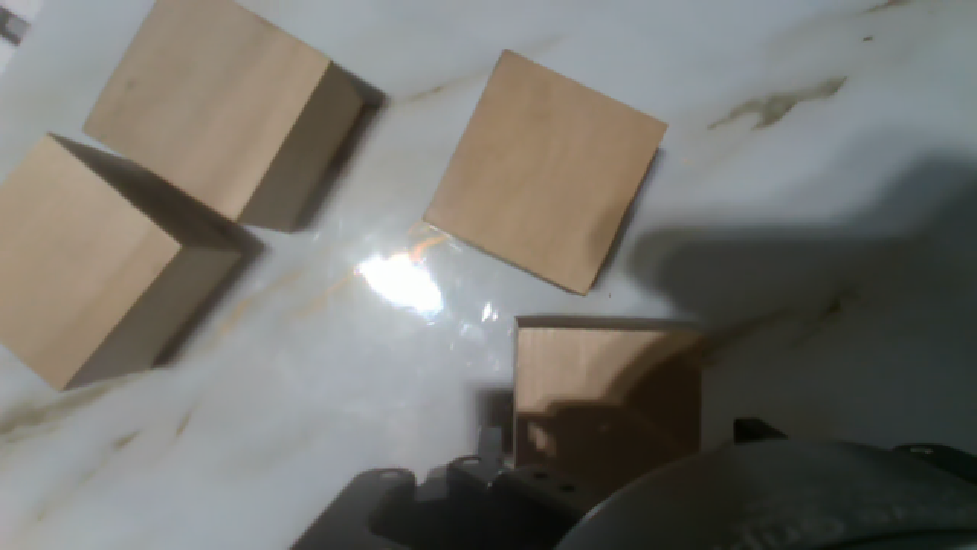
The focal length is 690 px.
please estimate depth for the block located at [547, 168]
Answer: The depth is 0.218m.
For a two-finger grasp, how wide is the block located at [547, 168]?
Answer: It's about 0.056m across.
